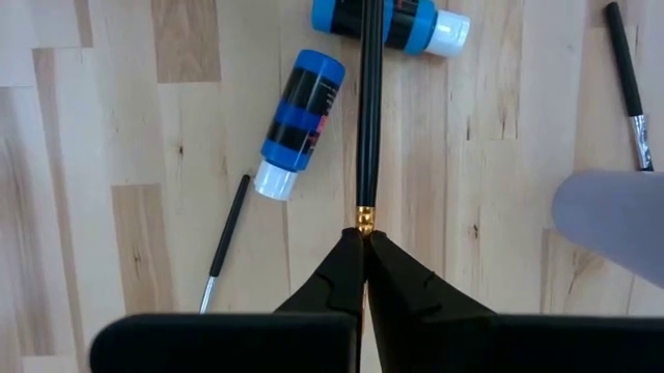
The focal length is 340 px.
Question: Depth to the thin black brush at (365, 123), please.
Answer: 0.107 m

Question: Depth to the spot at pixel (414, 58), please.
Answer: 0.243 m

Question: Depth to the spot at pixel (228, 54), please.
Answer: 0.241 m

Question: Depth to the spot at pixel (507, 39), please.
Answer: 0.241 m

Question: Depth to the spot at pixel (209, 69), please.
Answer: 0.243 m

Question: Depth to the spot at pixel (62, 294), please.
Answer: 0.266 m

